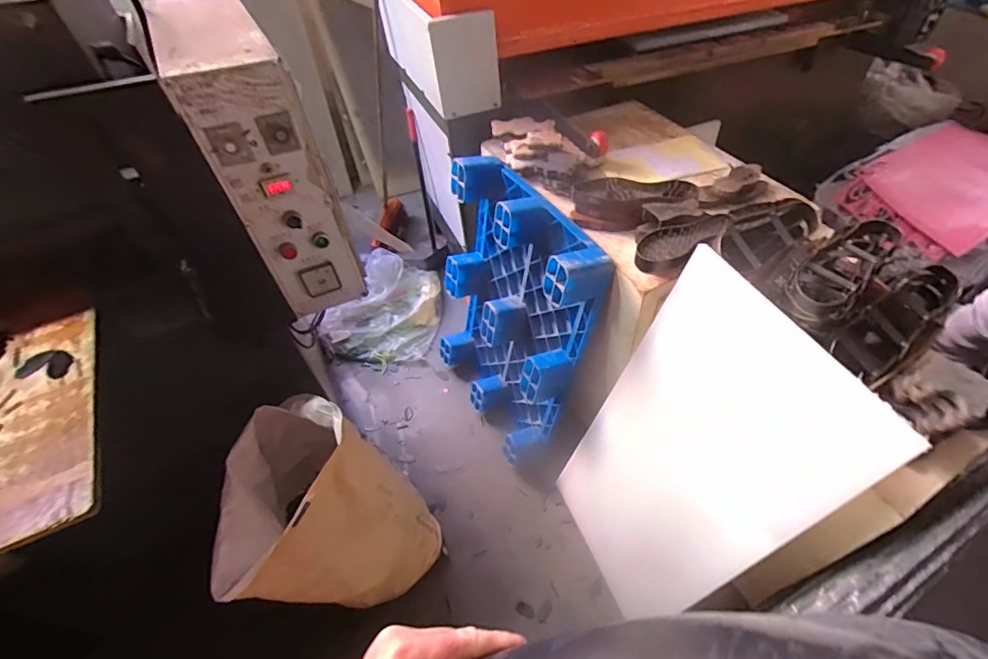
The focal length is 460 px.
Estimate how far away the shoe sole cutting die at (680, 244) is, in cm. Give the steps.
Endpoints: (635, 265), (730, 217)
True span ≈ 24.0 cm
Span in pixels = √((730 − 635)² + (265 − 217)²) = 106 px
Distance from the camera = focal length × true span ÷ span in pixels = 460 × 24.0 ÷ 106 = 104.2 cm
